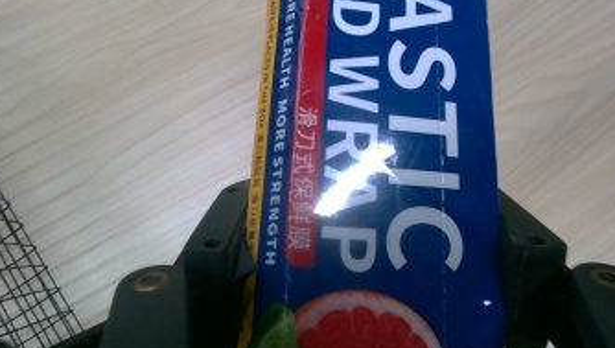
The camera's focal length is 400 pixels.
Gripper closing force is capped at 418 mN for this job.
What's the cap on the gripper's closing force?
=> The closing force is capped at 418 mN.
Estimate the distance from the camera to the box seen at (389,146).
=> 3.1 inches
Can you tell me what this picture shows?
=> A blue plastic wrap box with a citrus slice printed on it sits between black gripper fingers above a pale wood-grain surface, with a bit of black wire mesh at the left edge.
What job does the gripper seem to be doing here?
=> Gripping a box of plastic wrap
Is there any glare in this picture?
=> Yes, a bright white reflection washes out part of the shiny packaging near the middle.
